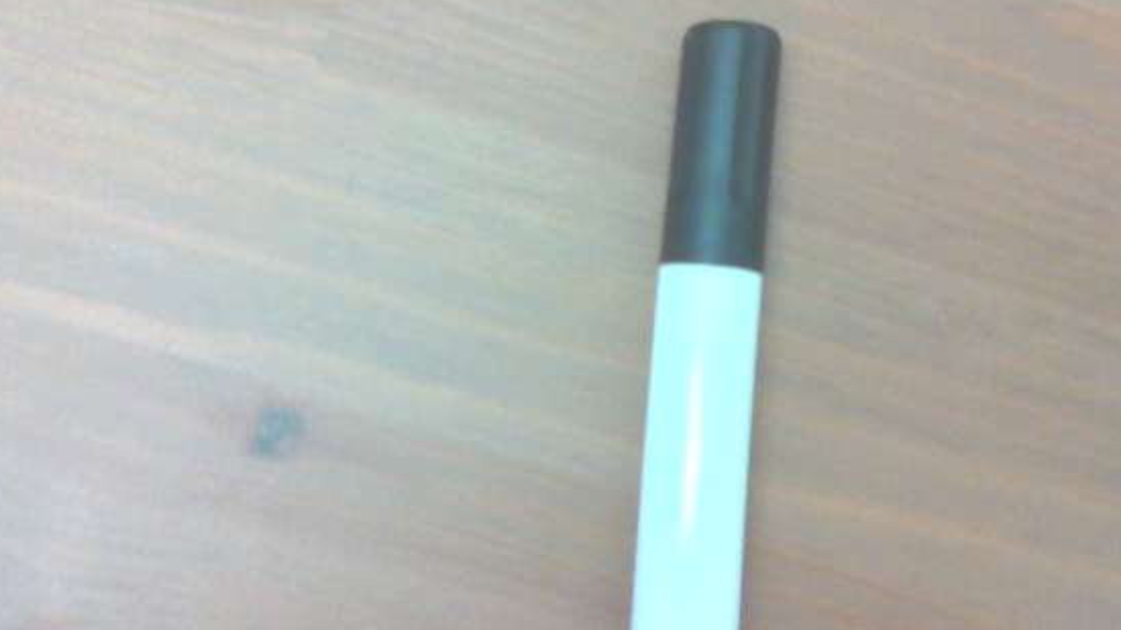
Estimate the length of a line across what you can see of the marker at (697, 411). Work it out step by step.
Physical span ≈ 1.5 cm
Endpoints: (649, 408), (751, 415)
Span in pixels = √((751 − 649)² + (415 − 408)²) = 102 px
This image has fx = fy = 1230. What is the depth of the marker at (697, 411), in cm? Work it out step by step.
Distance from the camera = focal length × physical span / span in pixels = 1230 × 1.5 / 102 = 18.1 cm
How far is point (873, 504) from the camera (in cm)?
19.6
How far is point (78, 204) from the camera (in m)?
0.188
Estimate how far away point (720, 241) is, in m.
0.184
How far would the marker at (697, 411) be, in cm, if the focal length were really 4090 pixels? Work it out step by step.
Distance from the camera = focal length × physical span / span in pixels = 4090 × 1.5 / 102 = 60.1 cm
